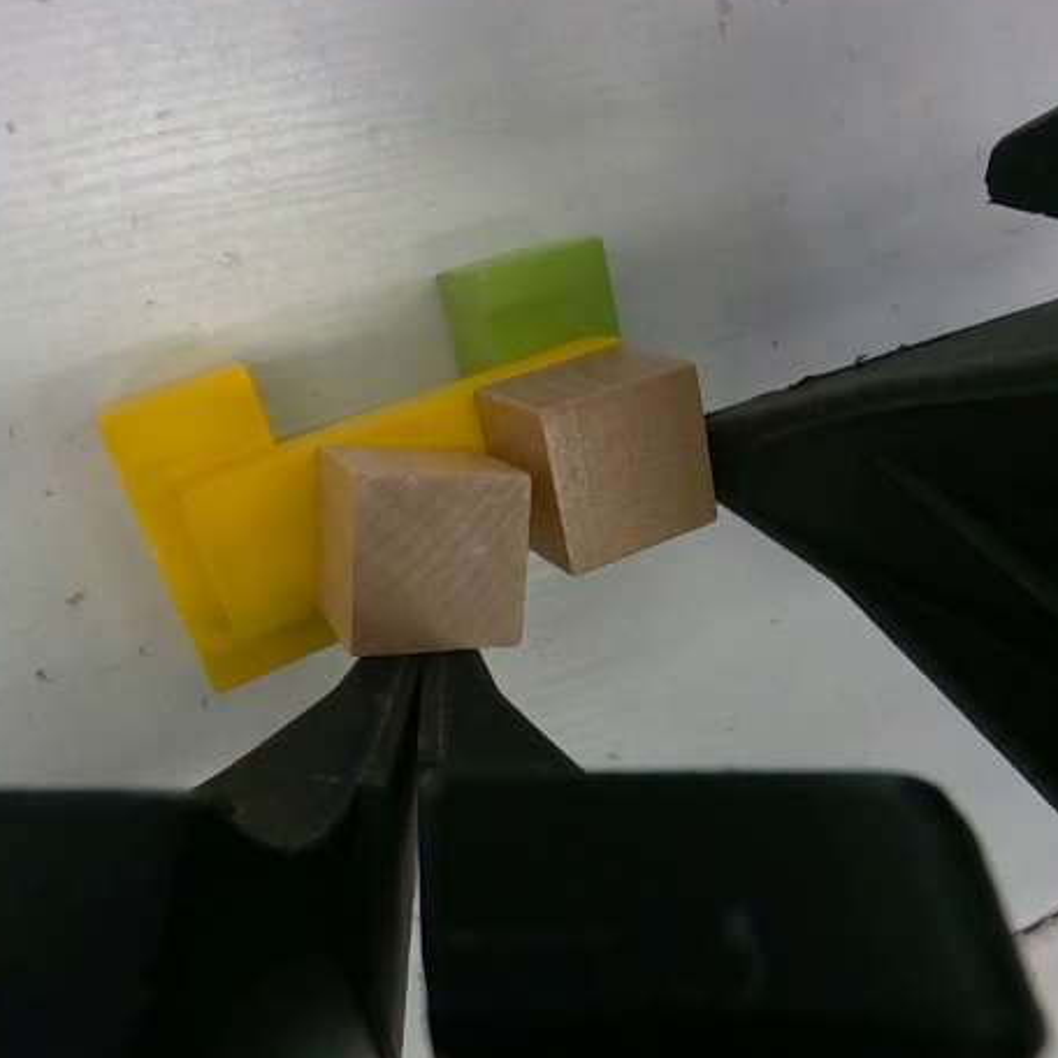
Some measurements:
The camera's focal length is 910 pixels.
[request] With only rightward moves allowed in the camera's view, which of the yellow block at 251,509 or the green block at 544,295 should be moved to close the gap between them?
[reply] the yellow block
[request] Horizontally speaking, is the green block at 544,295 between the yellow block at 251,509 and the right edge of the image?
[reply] yes
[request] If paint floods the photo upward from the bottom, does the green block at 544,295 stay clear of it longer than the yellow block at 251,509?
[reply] yes
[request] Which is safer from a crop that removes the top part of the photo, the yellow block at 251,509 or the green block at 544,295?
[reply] the yellow block
